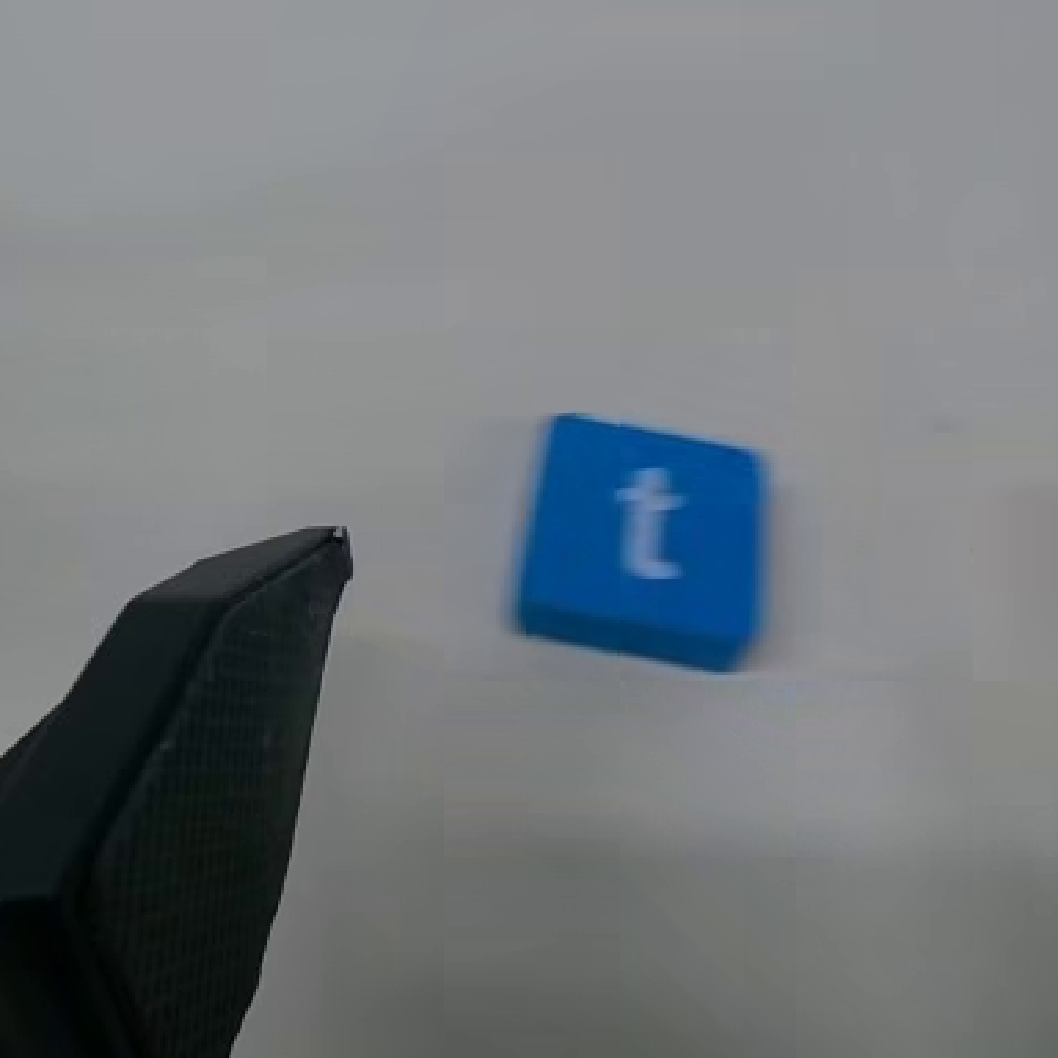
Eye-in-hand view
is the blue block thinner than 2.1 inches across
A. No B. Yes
B.
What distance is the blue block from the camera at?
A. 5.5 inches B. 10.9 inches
A.
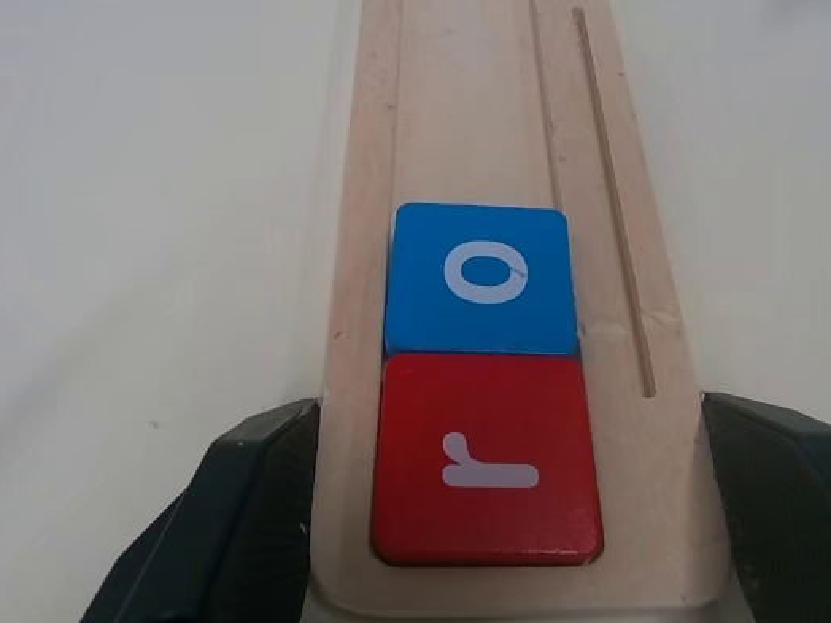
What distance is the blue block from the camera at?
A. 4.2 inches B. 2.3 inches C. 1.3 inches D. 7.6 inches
A.
